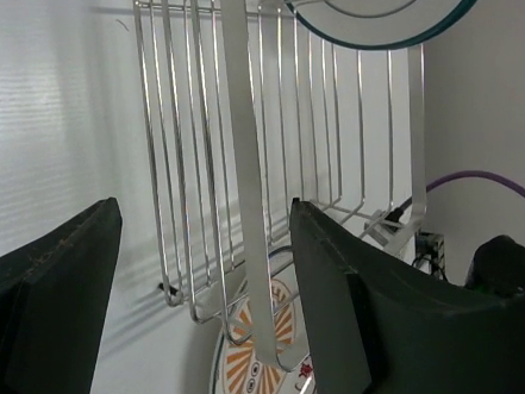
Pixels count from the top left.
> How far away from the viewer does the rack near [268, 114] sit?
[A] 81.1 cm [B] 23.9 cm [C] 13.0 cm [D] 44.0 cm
D
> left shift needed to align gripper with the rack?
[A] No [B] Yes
A
